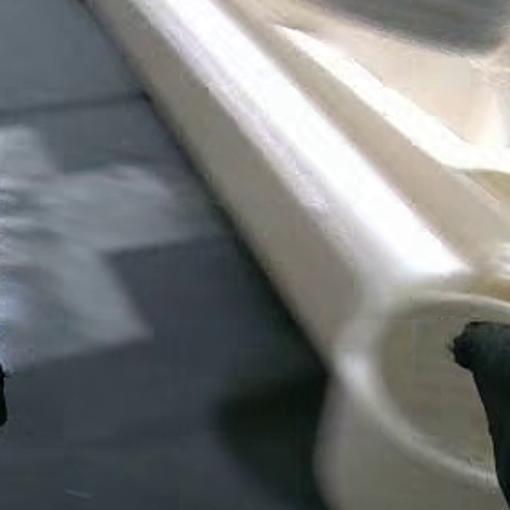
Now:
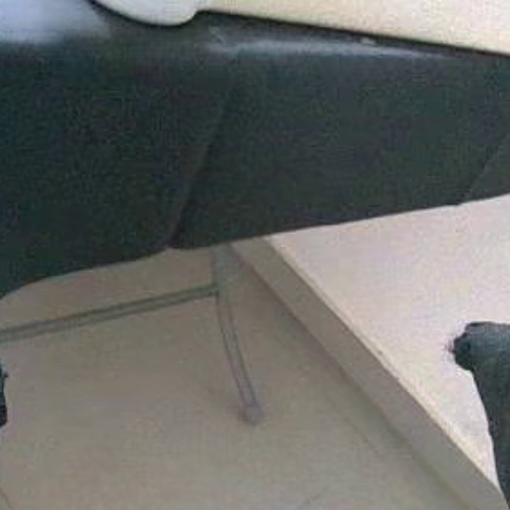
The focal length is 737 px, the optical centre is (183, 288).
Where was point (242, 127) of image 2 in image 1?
out of view
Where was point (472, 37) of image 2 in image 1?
out of view
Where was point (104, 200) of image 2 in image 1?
out of view
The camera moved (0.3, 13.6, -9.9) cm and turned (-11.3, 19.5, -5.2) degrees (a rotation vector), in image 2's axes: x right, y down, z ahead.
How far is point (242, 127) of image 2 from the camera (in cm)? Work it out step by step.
Match in image 1: out of view, so can't triangulate
Depth ~ 35.1 cm
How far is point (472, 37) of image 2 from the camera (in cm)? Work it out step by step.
Match in image 1: out of view, so can't triangulate
Depth ~ 43.6 cm
